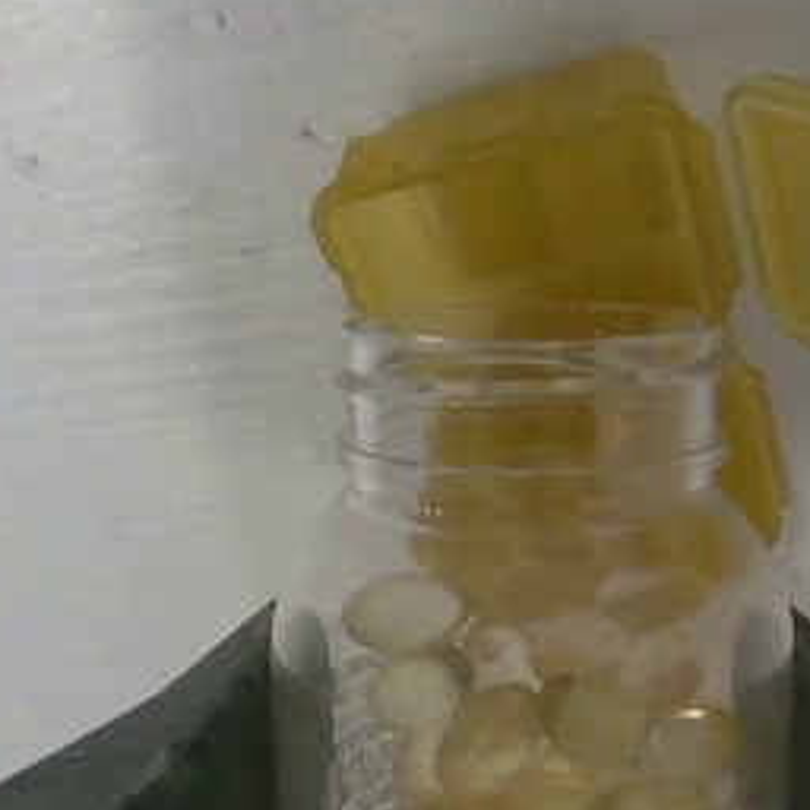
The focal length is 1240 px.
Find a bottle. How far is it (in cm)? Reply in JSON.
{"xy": [533, 631], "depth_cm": 10.7}
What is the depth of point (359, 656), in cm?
11.0
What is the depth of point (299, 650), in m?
0.116
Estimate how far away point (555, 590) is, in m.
0.107
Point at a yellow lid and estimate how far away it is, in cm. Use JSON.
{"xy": [561, 181], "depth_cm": 12.3}
